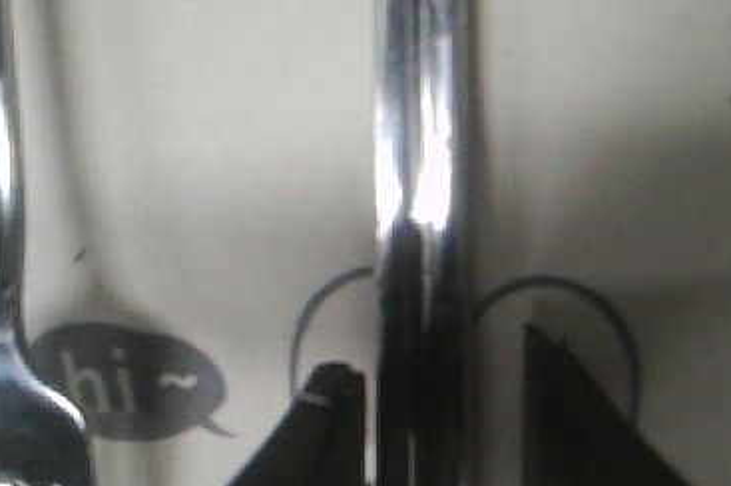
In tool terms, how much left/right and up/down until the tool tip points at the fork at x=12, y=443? 6.0 centimeters left, then 1.2 centimeters down.
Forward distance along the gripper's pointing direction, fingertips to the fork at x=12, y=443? Approx. 1.5 centimeters.
